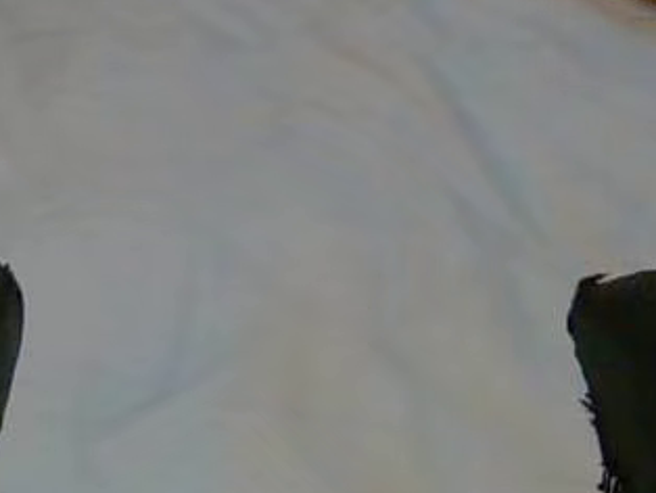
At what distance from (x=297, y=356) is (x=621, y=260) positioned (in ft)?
0.435

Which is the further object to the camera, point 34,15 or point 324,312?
point 34,15

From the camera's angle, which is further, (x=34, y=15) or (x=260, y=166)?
(x=34, y=15)

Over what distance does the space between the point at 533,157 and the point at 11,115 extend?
0.256 m

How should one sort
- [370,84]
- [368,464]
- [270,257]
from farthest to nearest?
[370,84] → [270,257] → [368,464]

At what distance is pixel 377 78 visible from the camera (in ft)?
1.437

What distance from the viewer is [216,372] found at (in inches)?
11.76

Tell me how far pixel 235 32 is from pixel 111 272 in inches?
7.77

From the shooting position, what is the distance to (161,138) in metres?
0.402

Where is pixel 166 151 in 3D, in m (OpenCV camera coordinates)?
(-0.077, -0.045, 0.395)

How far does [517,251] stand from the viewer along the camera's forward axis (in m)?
0.344

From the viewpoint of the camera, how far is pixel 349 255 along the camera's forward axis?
0.342 meters

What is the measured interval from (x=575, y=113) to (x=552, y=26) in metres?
0.084

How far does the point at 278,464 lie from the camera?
273 mm

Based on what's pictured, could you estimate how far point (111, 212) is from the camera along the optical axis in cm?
36.2

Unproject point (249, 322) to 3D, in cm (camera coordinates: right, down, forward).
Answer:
(-3.0, 2.9, 31.6)

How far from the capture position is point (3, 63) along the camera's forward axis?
45.6 centimetres

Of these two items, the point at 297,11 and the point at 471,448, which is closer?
the point at 471,448

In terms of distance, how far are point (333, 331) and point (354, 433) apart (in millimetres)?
44

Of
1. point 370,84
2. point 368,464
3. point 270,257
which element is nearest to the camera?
point 368,464

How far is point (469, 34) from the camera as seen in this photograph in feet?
1.541

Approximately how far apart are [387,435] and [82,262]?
0.143m

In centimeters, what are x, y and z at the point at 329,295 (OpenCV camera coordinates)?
(0.0, 1.9, 32.5)
